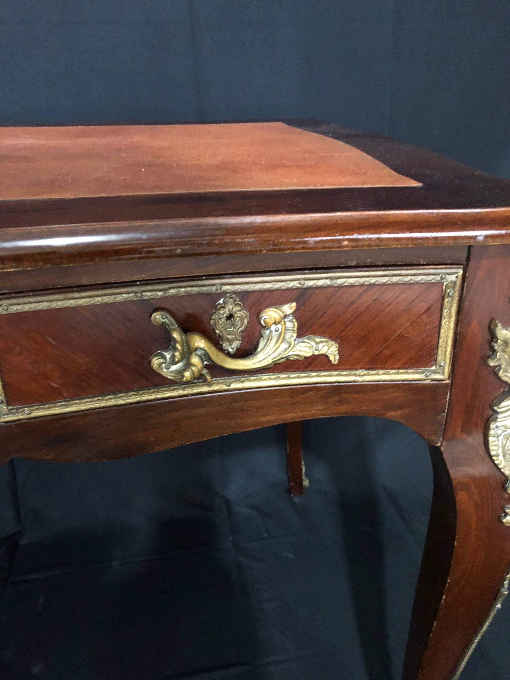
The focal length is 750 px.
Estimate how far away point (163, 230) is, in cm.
58.8
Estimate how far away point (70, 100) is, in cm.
111.2
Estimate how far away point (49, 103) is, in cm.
110.9
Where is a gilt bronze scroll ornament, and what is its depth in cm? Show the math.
Position in the image: (264, 356)
Endpoints: (150, 358), (335, 342)
Apparent size = sqrt((335 - 150)**2 + (358 - 342)**2) = 186 px
Real size ~ 16.1 cm
Distance from the camera = focal length * real size / apparent size = 750 * 16.1 / 186 = 64.9 cm
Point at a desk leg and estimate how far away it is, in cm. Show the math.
Position in the image: (295, 459)
Endpoints: (293, 422), (298, 495)
Apparent size = sqrt((298 - 293)**2 + (495 - 422)**2) = 73 px
Real size ~ 12.3 cm
Distance from the camera = focal length * real size / apparent size = 750 * 12.3 / 73 = 126.4 cm
